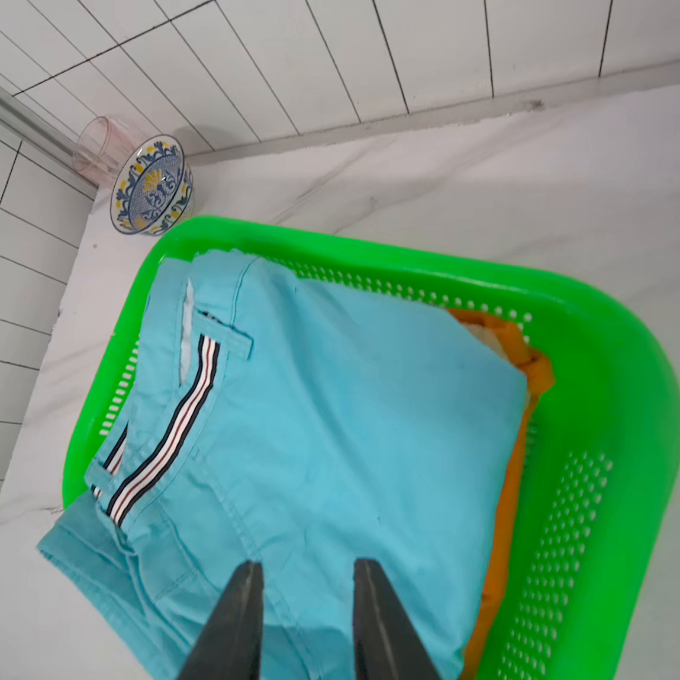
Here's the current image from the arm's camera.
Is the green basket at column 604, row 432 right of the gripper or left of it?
Right
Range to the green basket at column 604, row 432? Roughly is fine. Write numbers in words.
Eighteen centimetres
